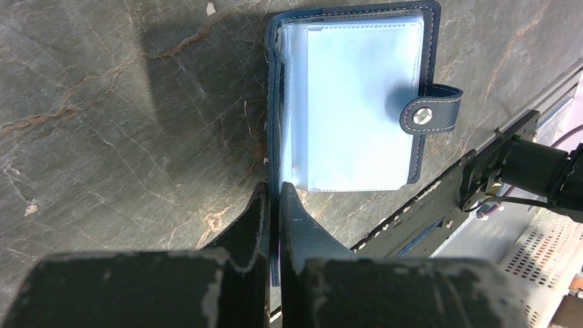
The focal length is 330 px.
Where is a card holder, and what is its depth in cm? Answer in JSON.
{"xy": [358, 104], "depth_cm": 16.5}
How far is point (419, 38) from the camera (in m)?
0.154
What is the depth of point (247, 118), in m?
0.171
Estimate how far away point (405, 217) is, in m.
0.332
